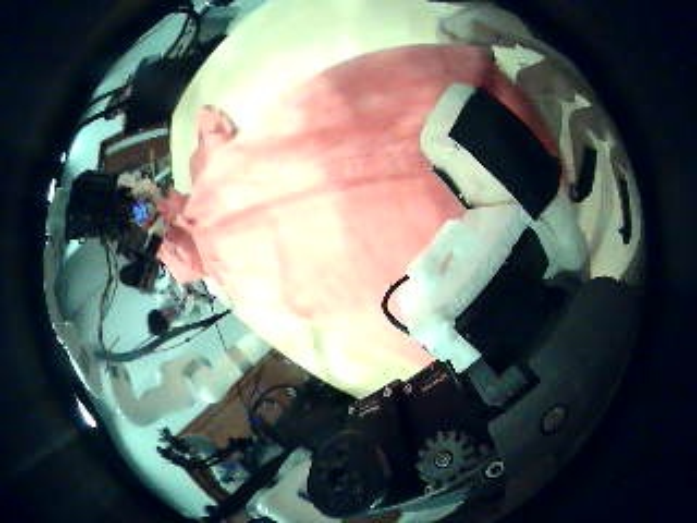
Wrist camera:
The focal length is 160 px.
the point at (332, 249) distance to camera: 15 centimetres.
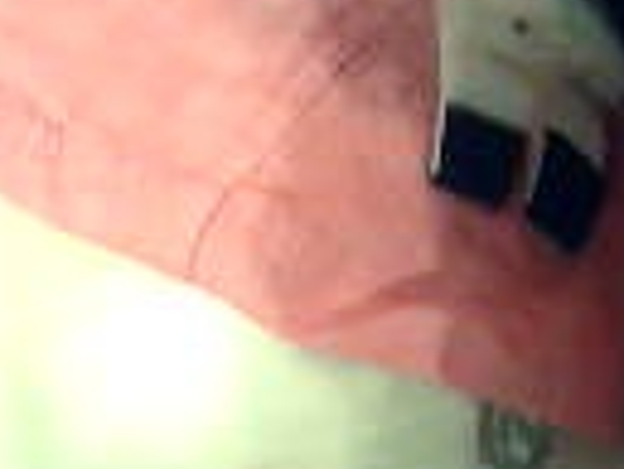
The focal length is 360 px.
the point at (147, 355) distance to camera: 9 centimetres.
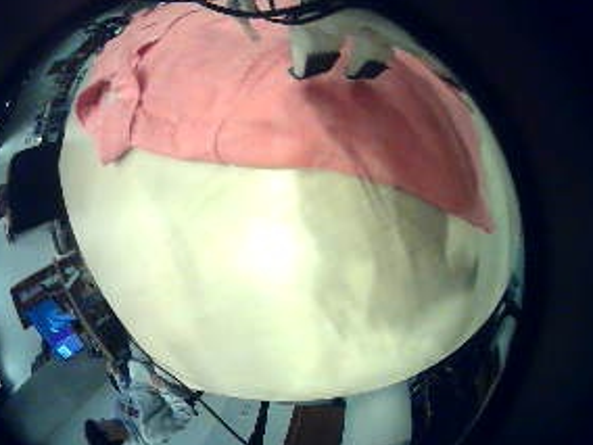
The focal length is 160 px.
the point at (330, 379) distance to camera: 11 centimetres.
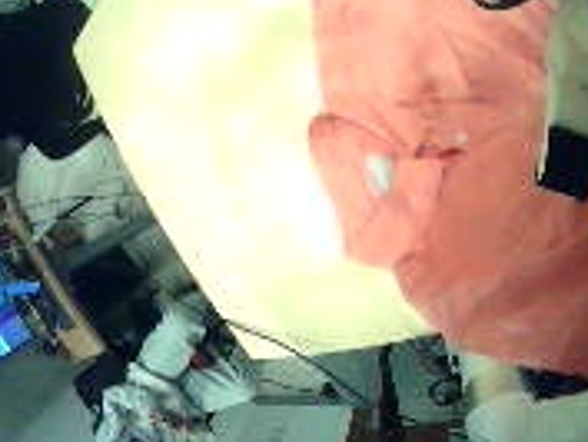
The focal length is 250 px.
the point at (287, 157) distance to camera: 31 centimetres.
